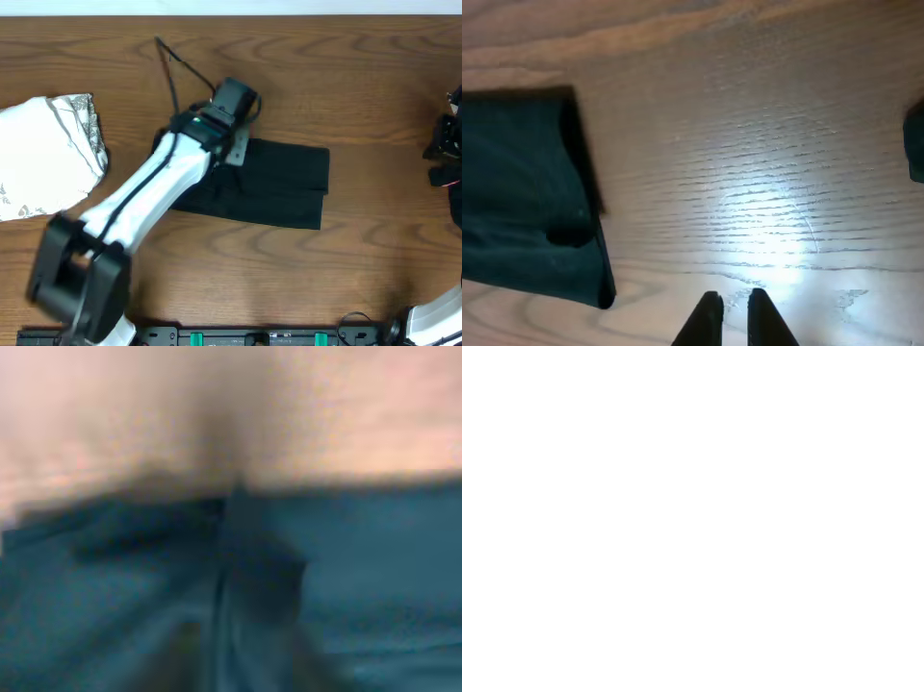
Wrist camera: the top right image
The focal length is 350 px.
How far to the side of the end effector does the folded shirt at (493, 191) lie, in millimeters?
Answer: Left 205 millimeters.
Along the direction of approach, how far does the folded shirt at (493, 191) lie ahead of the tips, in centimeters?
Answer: Approx. 18.9 centimeters.
